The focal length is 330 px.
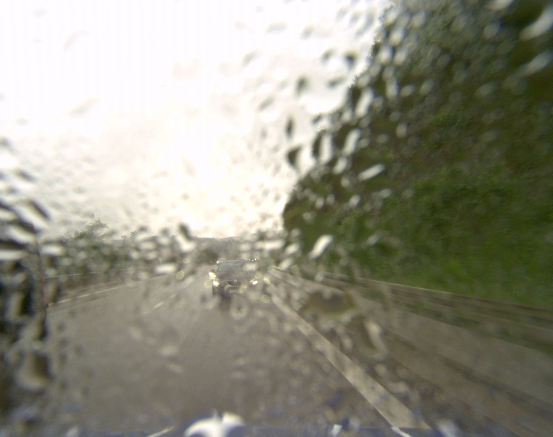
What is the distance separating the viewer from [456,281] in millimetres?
9073

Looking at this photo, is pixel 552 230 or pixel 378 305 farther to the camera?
pixel 552 230

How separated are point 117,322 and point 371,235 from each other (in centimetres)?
1145

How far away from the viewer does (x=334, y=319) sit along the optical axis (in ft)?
24.6

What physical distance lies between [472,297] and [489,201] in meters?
4.85

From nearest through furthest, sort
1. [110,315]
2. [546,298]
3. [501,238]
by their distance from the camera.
[546,298], [501,238], [110,315]

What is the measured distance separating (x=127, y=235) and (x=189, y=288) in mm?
45182

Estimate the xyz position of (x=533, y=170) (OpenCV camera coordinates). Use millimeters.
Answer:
(7221, -1245, 10905)

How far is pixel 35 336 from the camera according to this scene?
4630mm

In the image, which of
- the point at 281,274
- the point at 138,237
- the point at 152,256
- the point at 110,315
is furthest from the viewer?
the point at 138,237

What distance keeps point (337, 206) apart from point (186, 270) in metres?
19.4

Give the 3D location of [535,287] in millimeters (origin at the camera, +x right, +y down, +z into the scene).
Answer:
(4331, 1240, 6174)

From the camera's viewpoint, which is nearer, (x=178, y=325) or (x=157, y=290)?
(x=178, y=325)

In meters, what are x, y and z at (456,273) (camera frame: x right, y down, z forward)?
(4.73, 1.56, 9.47)

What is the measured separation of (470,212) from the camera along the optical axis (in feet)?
41.8

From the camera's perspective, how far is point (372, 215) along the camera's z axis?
77.5 ft

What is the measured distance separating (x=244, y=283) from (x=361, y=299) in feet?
18.7

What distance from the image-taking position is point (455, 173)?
13.1m

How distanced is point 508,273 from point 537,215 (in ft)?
5.83

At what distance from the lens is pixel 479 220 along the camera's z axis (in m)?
10.9

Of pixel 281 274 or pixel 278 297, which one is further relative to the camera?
pixel 281 274

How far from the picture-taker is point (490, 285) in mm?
7789

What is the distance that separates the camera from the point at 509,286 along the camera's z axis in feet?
24.1
